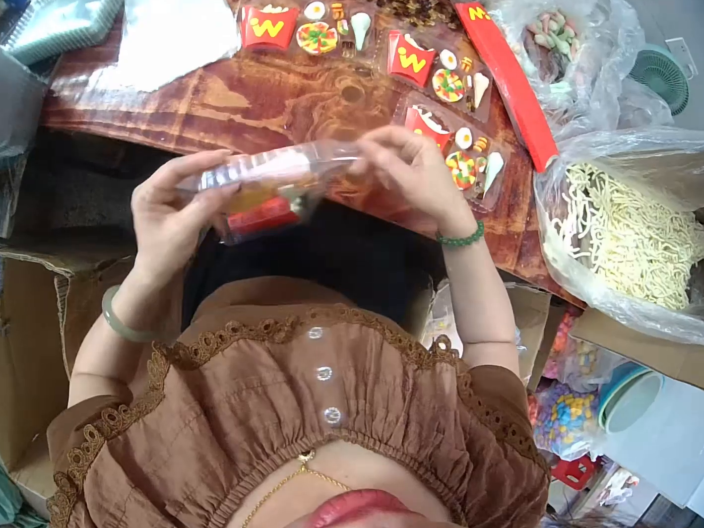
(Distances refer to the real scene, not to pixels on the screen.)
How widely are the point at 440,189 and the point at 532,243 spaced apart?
0.340m

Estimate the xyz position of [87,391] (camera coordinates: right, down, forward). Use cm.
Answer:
(-26.3, 12.7, 19.7)

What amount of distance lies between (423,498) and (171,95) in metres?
0.498

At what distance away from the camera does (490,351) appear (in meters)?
0.345

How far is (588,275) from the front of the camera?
458mm

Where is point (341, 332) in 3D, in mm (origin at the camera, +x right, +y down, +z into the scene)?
(-8, 53, 230)

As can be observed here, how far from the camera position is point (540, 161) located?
45.4 cm

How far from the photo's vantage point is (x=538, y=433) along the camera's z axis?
3.739ft

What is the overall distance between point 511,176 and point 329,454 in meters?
0.505

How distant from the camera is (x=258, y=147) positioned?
0.354 meters

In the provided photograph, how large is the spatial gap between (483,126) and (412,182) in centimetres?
28.2

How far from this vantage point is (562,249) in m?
0.522

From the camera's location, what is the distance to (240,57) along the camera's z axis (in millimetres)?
320

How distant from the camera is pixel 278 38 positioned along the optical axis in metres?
0.313

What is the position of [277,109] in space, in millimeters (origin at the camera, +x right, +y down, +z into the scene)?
(-94, -202, 351)

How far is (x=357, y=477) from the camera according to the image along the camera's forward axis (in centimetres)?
15.7

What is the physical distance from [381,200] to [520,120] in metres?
0.315

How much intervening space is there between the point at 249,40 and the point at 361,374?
16.16 inches
